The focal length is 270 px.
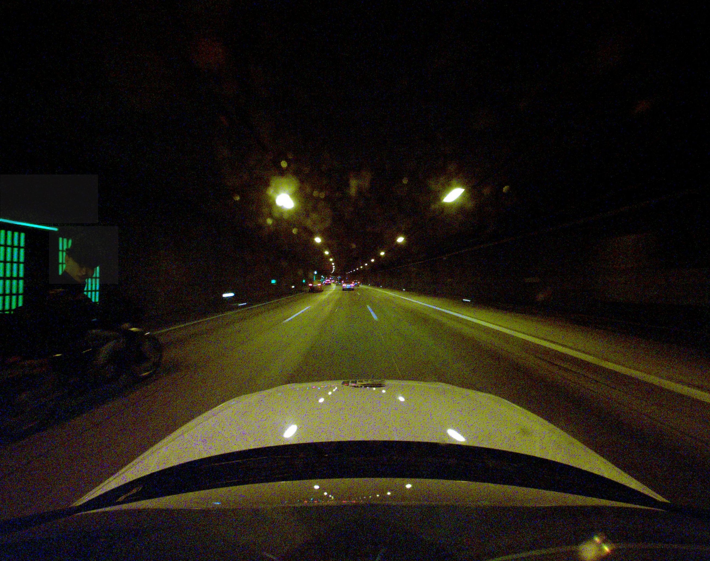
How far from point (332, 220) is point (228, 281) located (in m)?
7.57

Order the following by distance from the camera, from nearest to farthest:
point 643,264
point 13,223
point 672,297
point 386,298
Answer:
point 13,223 < point 672,297 < point 643,264 < point 386,298

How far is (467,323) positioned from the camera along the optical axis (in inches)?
356

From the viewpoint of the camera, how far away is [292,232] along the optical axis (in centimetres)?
2036

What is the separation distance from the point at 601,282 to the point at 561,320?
5.63 ft

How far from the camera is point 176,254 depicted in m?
11.6

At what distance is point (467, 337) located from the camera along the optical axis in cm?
677

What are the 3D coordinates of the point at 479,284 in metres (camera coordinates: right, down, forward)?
(7.85, 0.34, 17.50)

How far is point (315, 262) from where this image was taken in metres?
56.5

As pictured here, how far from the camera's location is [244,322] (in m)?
9.92

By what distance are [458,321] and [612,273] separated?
500cm

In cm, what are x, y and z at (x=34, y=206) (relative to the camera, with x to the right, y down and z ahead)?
(-791, -173, 646)

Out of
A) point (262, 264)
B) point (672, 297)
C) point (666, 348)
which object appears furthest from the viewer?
point (262, 264)

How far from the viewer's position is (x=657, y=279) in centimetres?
725

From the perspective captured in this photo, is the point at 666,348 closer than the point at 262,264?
Yes

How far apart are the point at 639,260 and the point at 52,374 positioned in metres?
12.5

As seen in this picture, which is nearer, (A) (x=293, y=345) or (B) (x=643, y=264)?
(A) (x=293, y=345)

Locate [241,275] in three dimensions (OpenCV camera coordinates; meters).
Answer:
(-8.27, -0.24, 18.48)

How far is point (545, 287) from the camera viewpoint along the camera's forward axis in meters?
11.5

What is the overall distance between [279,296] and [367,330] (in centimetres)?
1901

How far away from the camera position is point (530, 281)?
1247 centimetres

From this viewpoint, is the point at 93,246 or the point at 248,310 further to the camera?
the point at 248,310

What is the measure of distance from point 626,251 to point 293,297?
2155cm
